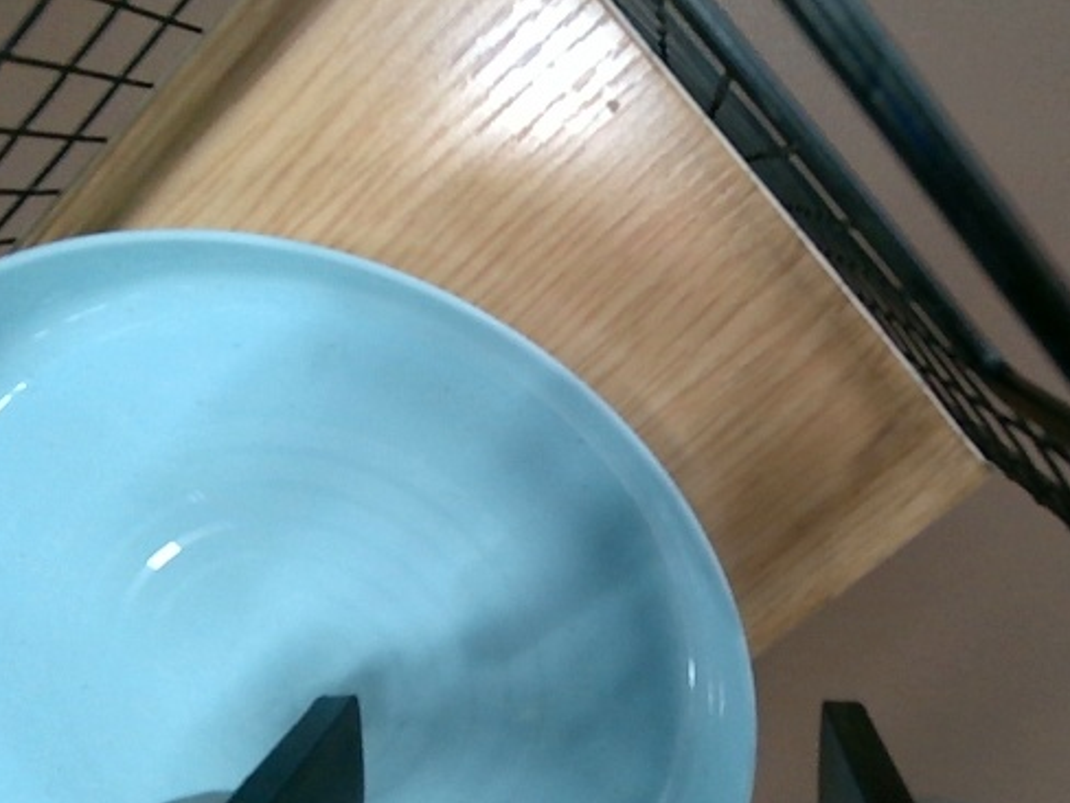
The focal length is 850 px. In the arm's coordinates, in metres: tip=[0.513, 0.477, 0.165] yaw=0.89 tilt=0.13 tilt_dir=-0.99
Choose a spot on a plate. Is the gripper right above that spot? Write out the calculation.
Plate: pixel (262, 477)
Going straight down, the gripper lands at: (602, 706)
Error right in the picture: about -0.063 m
Error up in the picture: about 0.049 m
Picture right, in the arm's axes = (cos(yaw), sin(yaw)) = (cos(0.89), sin(0.89)) = (0.629, 0.777)
Picture up, in the arm's axes = (-sin(yaw), cos(yaw)) = (-0.777, 0.629)
Move = error right * picture right + error up * picture up = -0.063 * (0.629, 0.777) + 0.049 * (-0.777, 0.629) = (-0.078, -0.018) m
Goal = tip + move = (0.513, 0.477) + (-0.078, -0.018) = (0.435, 0.459) m
Distance to move = sqrt((-0.078)^2 + (-0.018)^2) = 0.080 m
Lined up (within 0.02 m)? 0.080 >= 0.02, so no
